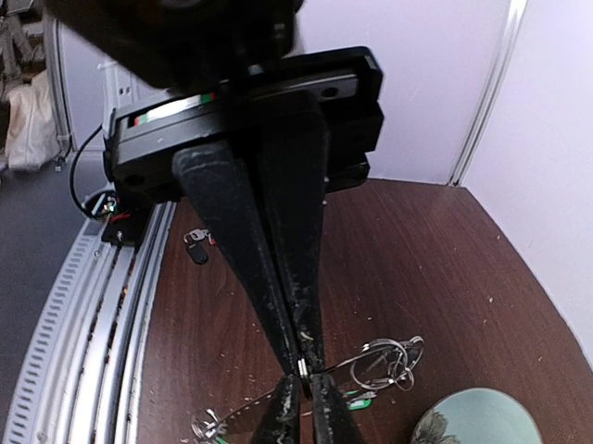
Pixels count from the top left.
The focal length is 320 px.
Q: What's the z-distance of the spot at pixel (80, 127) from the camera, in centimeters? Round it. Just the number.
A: 58
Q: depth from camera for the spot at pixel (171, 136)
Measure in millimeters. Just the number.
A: 90
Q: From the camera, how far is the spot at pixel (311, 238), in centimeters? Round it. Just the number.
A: 9
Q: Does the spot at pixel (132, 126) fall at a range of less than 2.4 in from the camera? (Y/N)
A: N
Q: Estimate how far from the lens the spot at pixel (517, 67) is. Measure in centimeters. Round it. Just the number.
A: 56
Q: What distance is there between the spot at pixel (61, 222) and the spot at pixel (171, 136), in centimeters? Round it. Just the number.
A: 51
